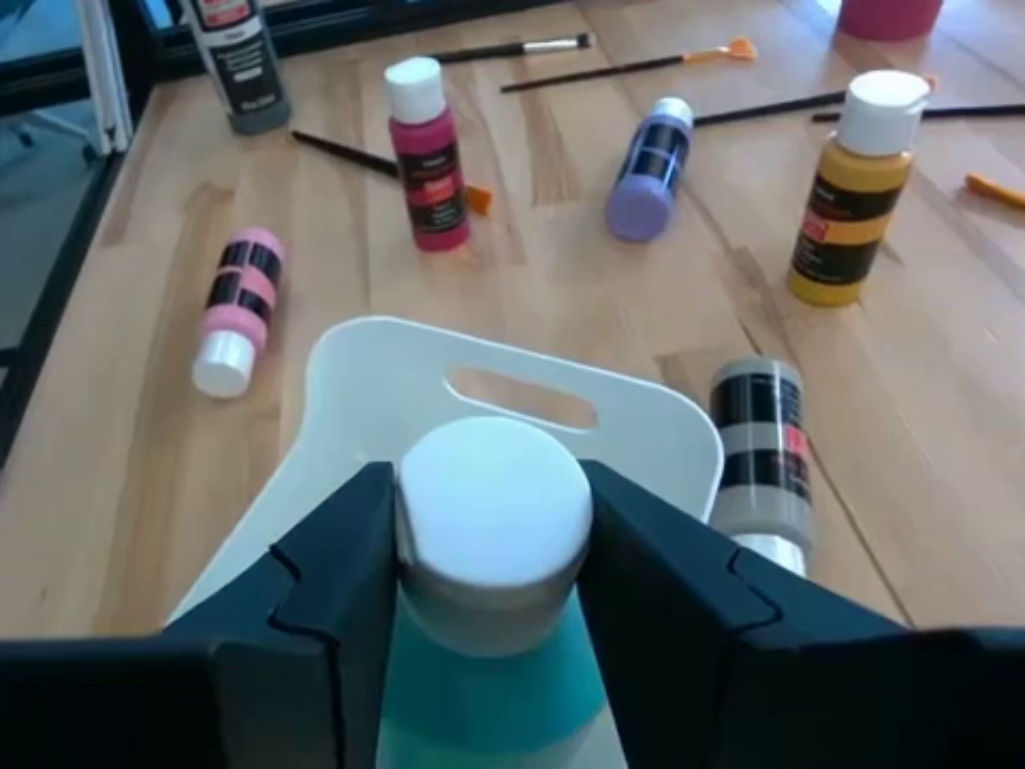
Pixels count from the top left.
With the gripper fingers opening to 59 mm, is the red bottle @ (423, 118) narrow enough to fit between them? Reply YES or NO. YES.
Going from the red bottle @ (423, 118) to the yellow bottle @ (865, 161), what are the camera-frame left/right, up/down and forward/back distances? Measure in mm. Right 174 mm / down 41 mm / back 68 mm.
if the fingers only open to 64 mm, is the yellow bottle @ (865, 161) too wide for them? Reply YES or NO. NO.
